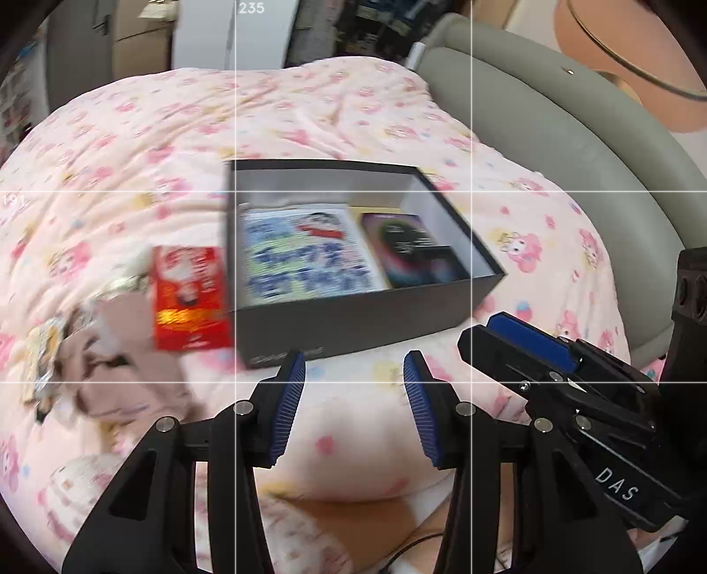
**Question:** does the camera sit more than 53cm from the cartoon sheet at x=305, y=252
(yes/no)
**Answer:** No

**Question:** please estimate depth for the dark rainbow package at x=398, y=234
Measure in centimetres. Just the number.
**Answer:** 38.8

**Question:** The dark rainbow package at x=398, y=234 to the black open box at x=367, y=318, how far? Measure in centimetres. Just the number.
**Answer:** 18.3

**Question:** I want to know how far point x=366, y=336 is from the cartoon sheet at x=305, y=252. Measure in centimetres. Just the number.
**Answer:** 12.5

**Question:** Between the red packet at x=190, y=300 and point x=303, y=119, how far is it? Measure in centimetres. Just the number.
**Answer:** 56.4

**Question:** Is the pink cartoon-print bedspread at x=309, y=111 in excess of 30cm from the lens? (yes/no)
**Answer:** Yes

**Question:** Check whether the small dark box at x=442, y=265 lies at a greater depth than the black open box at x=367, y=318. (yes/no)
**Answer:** Yes

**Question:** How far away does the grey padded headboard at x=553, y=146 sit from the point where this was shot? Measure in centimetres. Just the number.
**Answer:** 54.9

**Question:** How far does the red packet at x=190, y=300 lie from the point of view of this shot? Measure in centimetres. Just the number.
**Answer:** 26.5

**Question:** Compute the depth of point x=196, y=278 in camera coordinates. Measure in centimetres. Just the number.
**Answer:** 28.9

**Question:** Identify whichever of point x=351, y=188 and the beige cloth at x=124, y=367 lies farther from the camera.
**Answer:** point x=351, y=188

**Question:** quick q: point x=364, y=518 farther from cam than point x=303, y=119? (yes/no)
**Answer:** No

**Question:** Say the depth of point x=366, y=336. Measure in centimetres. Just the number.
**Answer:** 27.8

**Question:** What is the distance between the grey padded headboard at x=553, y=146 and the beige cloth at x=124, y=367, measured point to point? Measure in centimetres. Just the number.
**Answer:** 100.3

